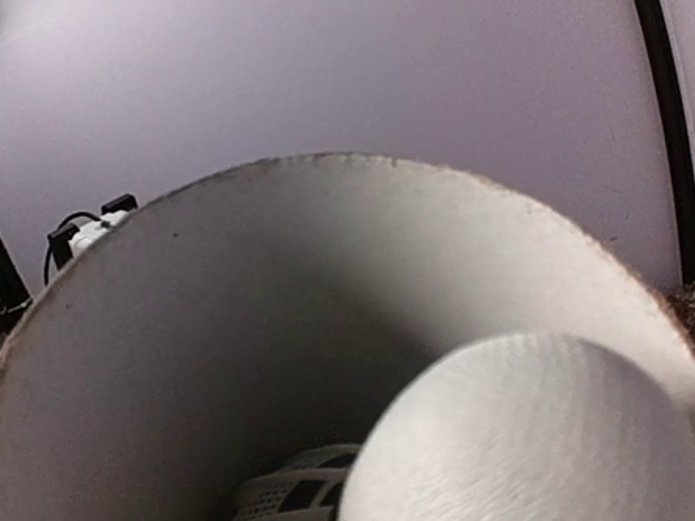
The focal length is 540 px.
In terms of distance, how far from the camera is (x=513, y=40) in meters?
0.672

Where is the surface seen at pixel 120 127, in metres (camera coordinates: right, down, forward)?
(-0.289, -0.168, 0.629)

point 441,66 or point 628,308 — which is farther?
point 441,66

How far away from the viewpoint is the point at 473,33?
662 millimetres

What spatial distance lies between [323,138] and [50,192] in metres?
0.371

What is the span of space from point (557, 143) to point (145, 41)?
22.81 inches

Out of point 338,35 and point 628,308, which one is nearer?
point 628,308

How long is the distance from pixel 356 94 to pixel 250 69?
5.47 inches

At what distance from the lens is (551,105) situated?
2.321 feet

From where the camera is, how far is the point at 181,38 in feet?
2.000

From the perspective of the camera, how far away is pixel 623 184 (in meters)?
0.763

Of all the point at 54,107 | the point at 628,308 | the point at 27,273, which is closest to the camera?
the point at 628,308

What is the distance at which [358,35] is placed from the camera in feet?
2.107

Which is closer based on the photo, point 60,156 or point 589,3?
point 60,156

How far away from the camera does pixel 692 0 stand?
23.25 inches

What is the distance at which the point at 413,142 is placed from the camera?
695 millimetres

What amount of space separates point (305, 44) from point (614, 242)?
0.559m

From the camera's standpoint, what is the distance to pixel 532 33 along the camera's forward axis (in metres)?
0.673

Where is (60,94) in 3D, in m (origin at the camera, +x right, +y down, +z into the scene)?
(-0.369, -0.213, 0.603)

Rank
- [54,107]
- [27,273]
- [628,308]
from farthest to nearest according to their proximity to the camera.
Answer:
[27,273], [54,107], [628,308]

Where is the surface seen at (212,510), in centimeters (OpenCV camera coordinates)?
(-2.5, 4.6, 9.1)

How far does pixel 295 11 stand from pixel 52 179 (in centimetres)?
38.3

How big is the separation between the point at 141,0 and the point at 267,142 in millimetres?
247
